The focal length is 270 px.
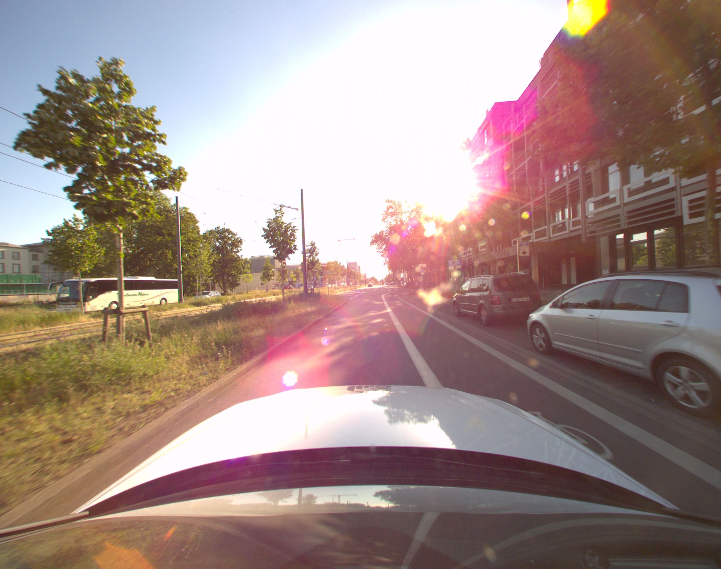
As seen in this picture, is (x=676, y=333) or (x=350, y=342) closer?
(x=676, y=333)

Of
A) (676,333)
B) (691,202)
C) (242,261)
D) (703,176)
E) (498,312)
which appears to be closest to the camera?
(676,333)

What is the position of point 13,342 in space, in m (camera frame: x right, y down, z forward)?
(-11.14, 1.87, 8.53)

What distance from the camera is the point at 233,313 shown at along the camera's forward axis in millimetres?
12306

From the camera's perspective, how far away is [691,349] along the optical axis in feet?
9.67

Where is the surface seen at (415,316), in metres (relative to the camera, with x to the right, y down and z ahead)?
(2.29, 1.50, 12.32)

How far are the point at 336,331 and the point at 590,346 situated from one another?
6517mm

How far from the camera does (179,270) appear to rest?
40.1m

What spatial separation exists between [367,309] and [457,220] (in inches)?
304

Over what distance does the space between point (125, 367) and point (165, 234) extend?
5230 cm

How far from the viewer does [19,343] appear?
8.26 metres

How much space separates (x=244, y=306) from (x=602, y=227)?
19530 millimetres

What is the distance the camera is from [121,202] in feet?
16.2

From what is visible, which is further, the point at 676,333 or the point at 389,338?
the point at 389,338

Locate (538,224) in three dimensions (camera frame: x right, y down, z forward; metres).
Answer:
(17.24, -5.76, 26.95)

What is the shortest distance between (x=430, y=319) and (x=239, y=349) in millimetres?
7369

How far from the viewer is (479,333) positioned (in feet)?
26.3

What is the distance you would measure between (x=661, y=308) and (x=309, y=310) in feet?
42.7

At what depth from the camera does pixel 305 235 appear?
23917 mm

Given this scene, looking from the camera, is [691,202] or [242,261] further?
[242,261]

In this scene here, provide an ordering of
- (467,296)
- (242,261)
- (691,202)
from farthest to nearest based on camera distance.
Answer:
(242,261) > (691,202) > (467,296)

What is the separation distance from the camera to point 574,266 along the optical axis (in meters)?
22.5

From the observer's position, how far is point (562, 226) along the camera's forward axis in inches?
912
